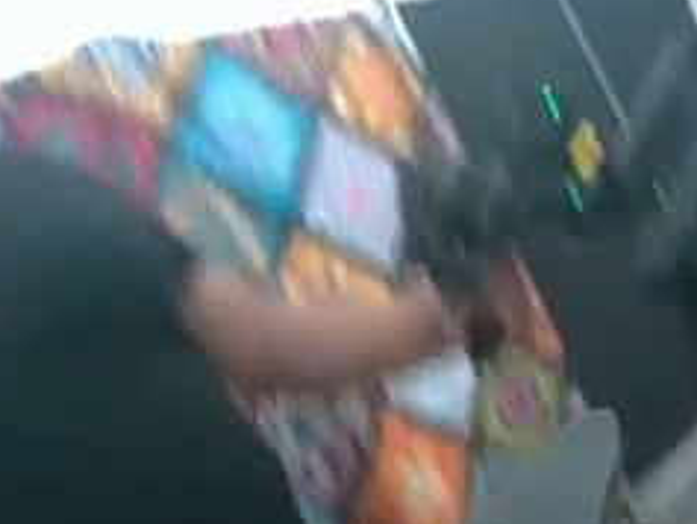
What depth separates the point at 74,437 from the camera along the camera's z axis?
0.686m

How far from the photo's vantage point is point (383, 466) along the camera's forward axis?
241.7cm

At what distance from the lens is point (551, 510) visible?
0.075 metres

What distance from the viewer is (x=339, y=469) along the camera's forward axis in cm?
234.4

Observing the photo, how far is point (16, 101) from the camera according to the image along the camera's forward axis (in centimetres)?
217.6

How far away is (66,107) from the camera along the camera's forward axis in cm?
222.3

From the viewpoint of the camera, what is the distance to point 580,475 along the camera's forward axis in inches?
3.25

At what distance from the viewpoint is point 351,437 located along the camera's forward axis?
2385mm

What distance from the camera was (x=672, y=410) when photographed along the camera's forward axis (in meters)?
3.132

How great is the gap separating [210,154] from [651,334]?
5.264ft

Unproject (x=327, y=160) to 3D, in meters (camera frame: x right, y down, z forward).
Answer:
(-0.040, -0.265, 2.593)

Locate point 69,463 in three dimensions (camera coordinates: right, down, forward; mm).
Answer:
(-174, 131, 679)

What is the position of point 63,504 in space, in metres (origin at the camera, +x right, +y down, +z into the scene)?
(-0.176, 0.156, 0.671)
